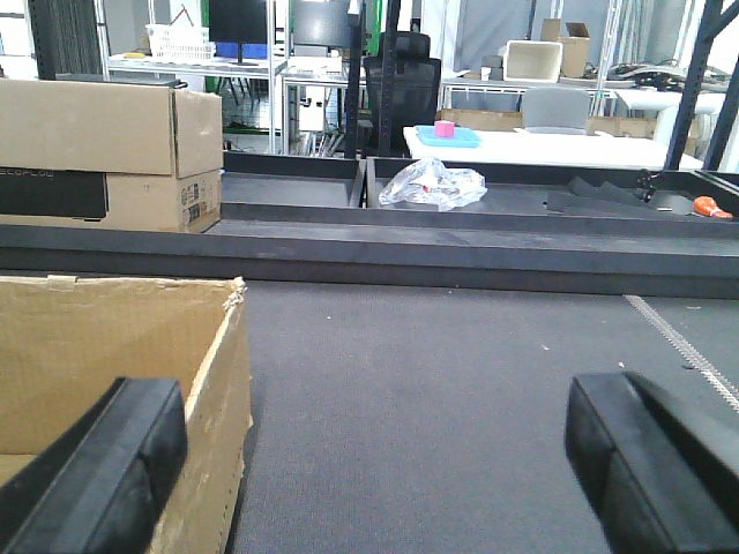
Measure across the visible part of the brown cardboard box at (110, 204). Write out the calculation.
Actual size ≈ 8.9 cm
Endpoints: (109, 173), (111, 227)
Size in pixels = √((111 - 109)² + (227 - 173)²) = 54 px
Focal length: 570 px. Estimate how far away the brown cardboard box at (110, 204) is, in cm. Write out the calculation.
Depth = focal length × actual size / size in pixels = 570 × 8.9 / 54 = 93.9 cm
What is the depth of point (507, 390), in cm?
68.6
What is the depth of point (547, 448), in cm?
59.7
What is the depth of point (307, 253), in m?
0.909
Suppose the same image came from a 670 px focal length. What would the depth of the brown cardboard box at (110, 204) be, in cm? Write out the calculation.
Depth = focal length × actual size / size in pixels = 670 × 8.9 / 54 = 110.4 cm
